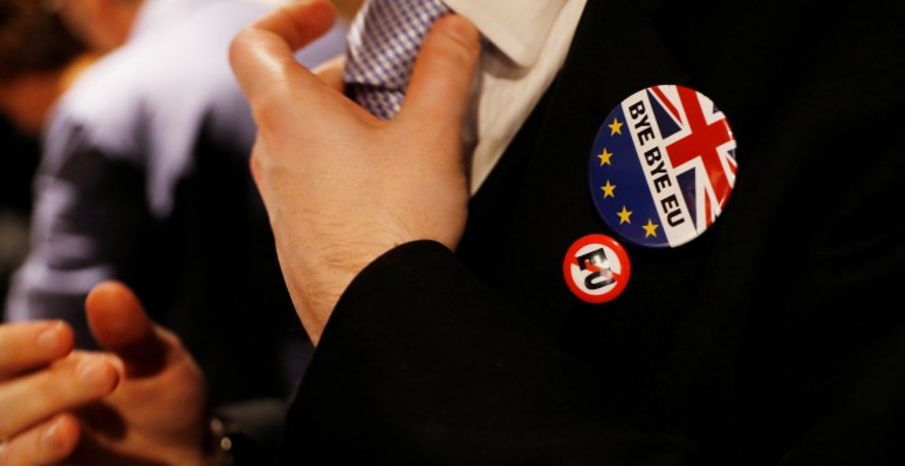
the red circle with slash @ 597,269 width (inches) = 1.0
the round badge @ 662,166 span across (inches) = 2.3
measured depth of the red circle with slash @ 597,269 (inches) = 18.9
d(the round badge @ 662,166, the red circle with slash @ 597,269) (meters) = 0.044
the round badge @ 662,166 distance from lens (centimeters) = 47.1
